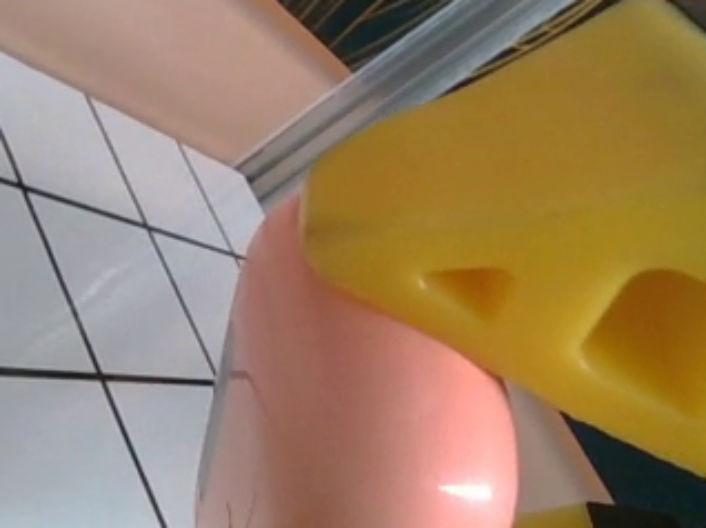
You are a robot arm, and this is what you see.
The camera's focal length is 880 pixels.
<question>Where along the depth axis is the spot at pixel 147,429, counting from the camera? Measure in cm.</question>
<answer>It's 37.4 cm away.</answer>
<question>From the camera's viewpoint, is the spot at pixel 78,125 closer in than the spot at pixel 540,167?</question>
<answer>no</answer>
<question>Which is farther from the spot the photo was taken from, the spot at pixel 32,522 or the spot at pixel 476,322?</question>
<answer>The spot at pixel 32,522 is further.</answer>
